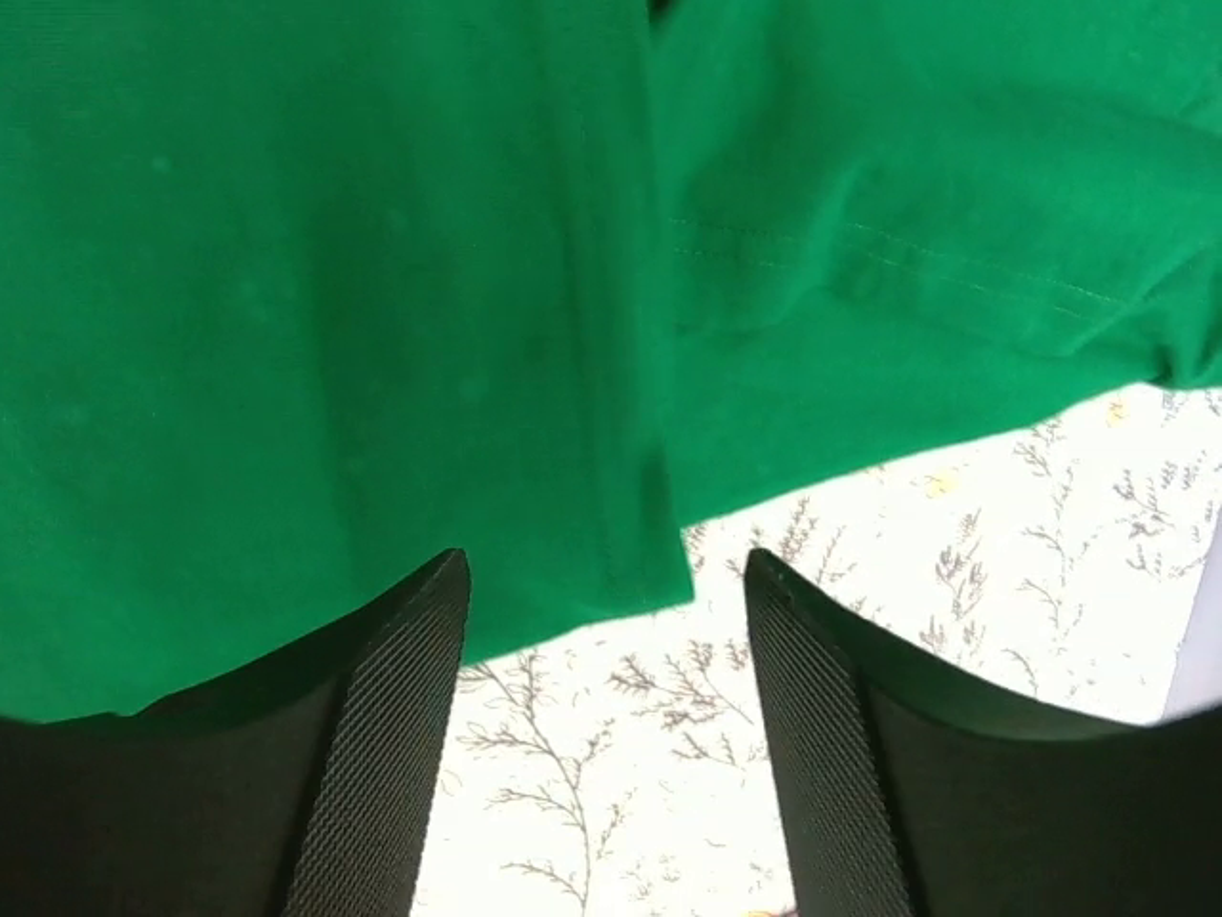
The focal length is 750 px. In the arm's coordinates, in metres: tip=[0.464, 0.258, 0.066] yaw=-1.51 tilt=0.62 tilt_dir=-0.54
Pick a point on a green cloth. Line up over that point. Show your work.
Green cloth: pixel (537, 285)
Spot straight below the gripper: (555, 503)
Offset right in the picture ≈ -0.004 m
Offset up in the picture ≈ 0.050 m
Picture right, in the arm's axes = (cos(yaw), sin(yaw)) = (cos(-1.51), sin(-1.51)) = (0.061, -0.998)
Picture up, in the arm's axes = (-sin(yaw), cos(yaw)) = (0.998, 0.061)
Move = offset right × picture right + offset up × picture up = -0.004 × (0.061, -0.998) + 0.050 × (0.998, 0.061) = (0.050, 0.007) m
Target = tip + move = (0.464, 0.258) + (0.050, 0.007) = (0.514, 0.265) m
Distance to move = √(0.050² + 0.007²) = 0.050 m
Lined up to begin with (within 0.02 m)? 0.050 ≥ 0.02, so no
